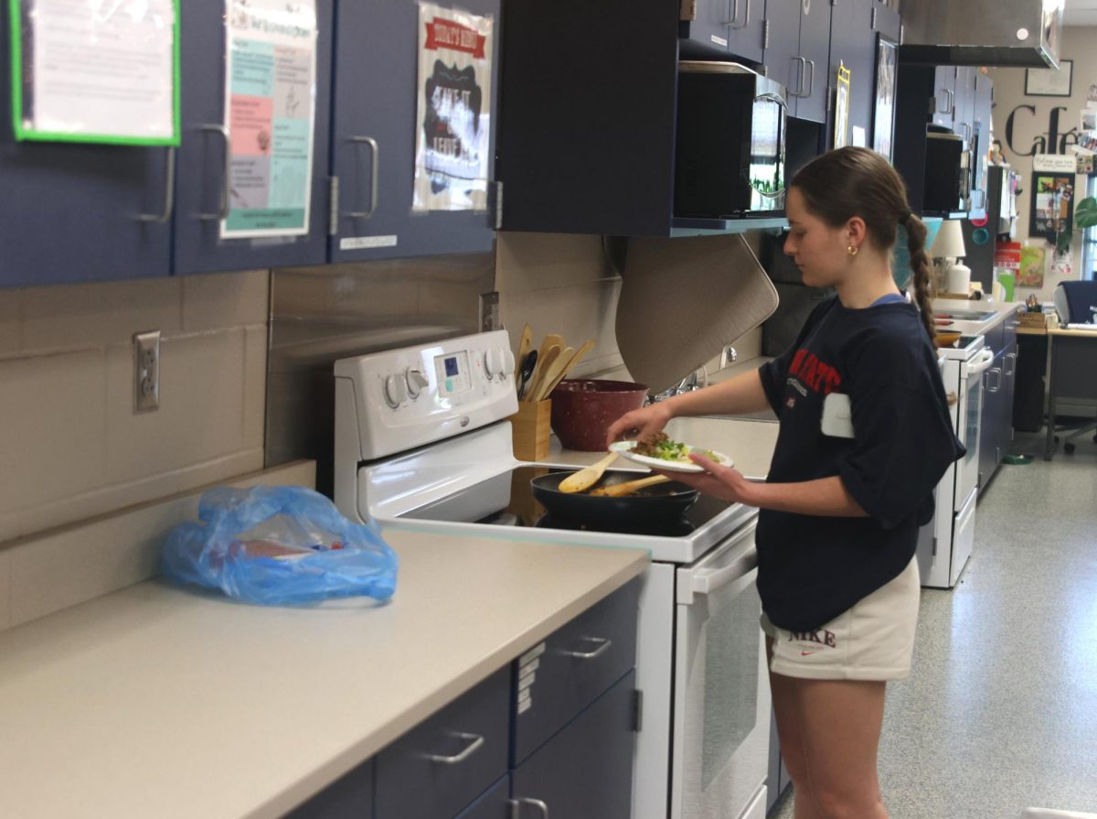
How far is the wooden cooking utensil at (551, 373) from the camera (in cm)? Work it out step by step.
Opposite edges: (573, 348), (529, 401)
Actual span ≈ 15.9 cm
Apparent span = √((573 − 529)² + (401 − 348)²) = 69 px
Focal length ≈ 1400 px
Depth = focal length × actual span / apparent span = 1400 × 15.9 / 69 = 322.6 cm
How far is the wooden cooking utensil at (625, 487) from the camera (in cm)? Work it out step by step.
Opposite edges: (592, 495), (669, 479)
Actual span ≈ 14.7 cm
Apparent span = √((669 − 592)² + (495 − 479)²) = 79 px
Depth = focal length × actual span / apparent span = 1400 × 14.7 / 79 = 260.5 cm
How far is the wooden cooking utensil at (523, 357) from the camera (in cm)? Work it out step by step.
Opposite edges: (529, 325), (517, 384)
Actual span ≈ 13.8 cm
Apparent span = √((529 − 517)² + (384 − 325)²) = 60 px
Depth = focal length × actual span / apparent span = 1400 × 13.8 / 60 = 322.0 cm
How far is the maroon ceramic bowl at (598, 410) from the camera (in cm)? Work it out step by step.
Opposite edges: (550, 395), (647, 395)
Actual span ≈ 22.3 cm
Apparent span = 647 − 550 = 97 px
Depth = focal length × actual span / apparent span = 1400 × 22.3 / 97 = 321.9 cm
